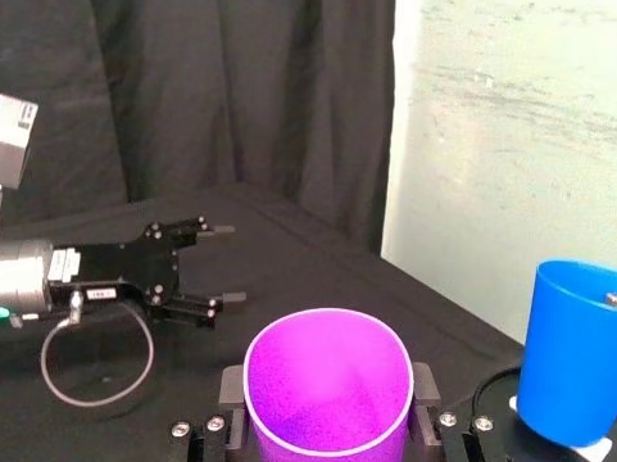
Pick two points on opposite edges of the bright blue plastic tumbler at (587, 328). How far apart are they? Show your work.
Physical size ≈ 9.5 cm
Edge pixels: (537, 431), (616, 272)
Size in the image = √((616 − 537)² + (431 − 272)²) = 178 px
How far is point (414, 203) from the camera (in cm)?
100.2
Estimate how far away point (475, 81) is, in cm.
81.4
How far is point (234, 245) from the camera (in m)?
0.695
